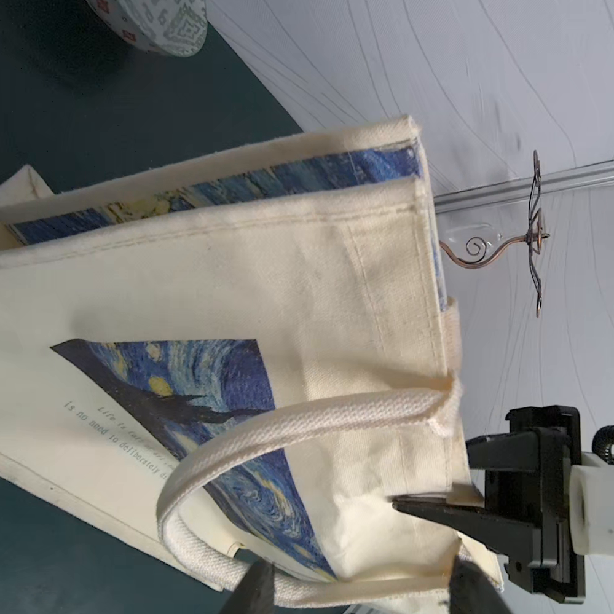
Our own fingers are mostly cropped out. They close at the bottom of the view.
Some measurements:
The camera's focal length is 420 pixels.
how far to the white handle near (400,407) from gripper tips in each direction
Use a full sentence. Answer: Getting the fingertips onto the white handle near (400,407) requires moving 1.3 cm to the right, 0.5 cm up and 6.5 cm forward.
